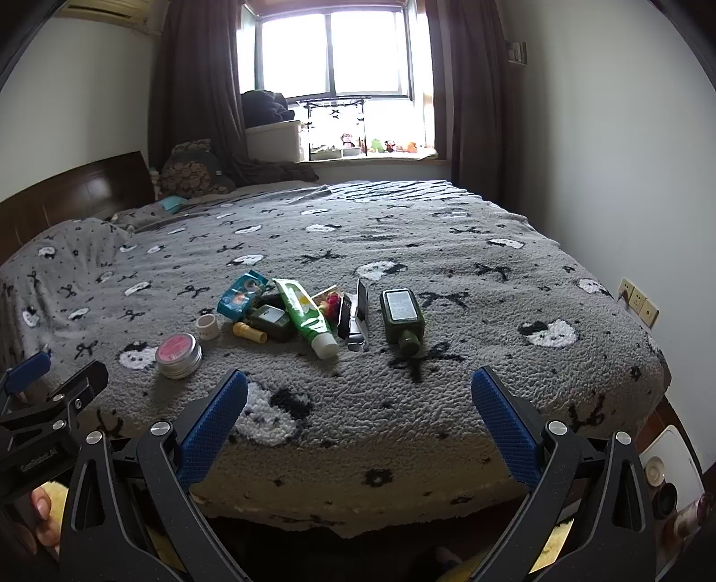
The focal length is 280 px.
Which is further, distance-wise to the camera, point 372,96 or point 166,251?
point 372,96

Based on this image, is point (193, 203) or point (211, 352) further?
point (193, 203)

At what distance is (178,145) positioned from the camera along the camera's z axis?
1426 millimetres

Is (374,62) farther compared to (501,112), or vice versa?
(374,62)

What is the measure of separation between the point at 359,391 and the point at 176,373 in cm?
23.0

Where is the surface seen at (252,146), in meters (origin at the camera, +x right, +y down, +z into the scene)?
(-0.711, -1.003, 1.579)

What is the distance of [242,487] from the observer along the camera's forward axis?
22.7cm

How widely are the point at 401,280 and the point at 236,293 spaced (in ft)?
0.897

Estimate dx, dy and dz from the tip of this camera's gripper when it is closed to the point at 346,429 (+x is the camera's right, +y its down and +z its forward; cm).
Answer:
(-1.1, 9.2, 11.0)

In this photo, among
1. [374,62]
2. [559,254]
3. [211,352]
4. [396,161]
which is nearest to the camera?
[211,352]

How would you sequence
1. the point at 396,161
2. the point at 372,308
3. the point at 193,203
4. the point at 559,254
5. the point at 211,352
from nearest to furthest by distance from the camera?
the point at 211,352 < the point at 372,308 < the point at 559,254 < the point at 193,203 < the point at 396,161

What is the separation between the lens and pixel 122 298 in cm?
48.6

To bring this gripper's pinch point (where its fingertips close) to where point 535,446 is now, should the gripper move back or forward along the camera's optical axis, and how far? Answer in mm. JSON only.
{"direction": "back", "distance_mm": 70}

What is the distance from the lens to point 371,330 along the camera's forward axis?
358 millimetres

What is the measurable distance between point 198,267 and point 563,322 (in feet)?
2.464

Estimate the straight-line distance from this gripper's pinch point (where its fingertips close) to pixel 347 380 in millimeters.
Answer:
164

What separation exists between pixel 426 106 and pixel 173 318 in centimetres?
214.2

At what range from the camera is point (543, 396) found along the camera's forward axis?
0.233 meters

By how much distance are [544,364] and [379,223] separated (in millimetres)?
567

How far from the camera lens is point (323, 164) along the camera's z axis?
167.9 cm

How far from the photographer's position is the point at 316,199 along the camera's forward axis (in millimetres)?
1062

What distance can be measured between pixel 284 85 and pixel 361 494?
275.8cm

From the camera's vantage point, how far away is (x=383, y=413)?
9.78 inches

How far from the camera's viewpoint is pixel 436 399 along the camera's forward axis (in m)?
0.253

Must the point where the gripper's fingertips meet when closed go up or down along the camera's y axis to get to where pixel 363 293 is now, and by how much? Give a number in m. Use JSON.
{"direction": "up", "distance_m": 0.038}

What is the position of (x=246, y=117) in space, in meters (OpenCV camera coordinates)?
(-0.747, -1.200, 1.477)

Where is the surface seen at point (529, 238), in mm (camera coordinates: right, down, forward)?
(450, -145, 611)
